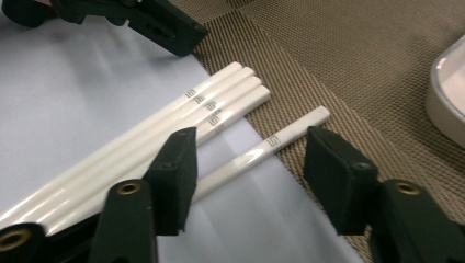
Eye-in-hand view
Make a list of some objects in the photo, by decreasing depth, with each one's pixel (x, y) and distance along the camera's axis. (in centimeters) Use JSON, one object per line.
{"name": "brown woven placemat", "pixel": [369, 63], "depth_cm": 14.1}
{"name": "white chopstick", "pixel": [220, 119], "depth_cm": 11.7}
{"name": "white chopstick", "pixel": [293, 132], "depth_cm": 11.5}
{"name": "white chopstick", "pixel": [135, 152], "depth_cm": 11.1}
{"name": "white chopstick", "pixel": [40, 197], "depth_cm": 10.3}
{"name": "white bowl", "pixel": [445, 95], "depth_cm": 10.1}

